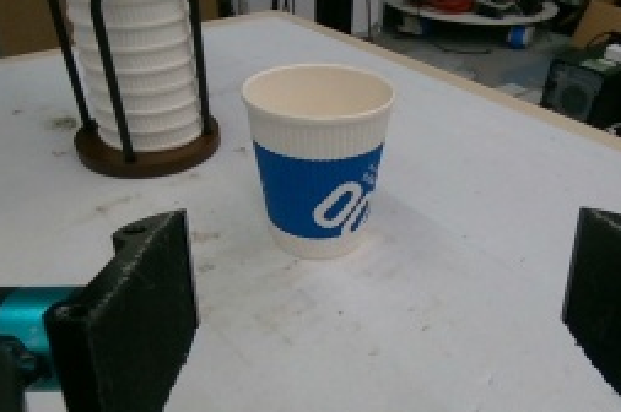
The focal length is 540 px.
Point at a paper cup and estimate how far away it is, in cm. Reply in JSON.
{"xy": [332, 172], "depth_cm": 27.3}
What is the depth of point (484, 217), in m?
0.357
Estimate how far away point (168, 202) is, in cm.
35.6
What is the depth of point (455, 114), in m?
0.488
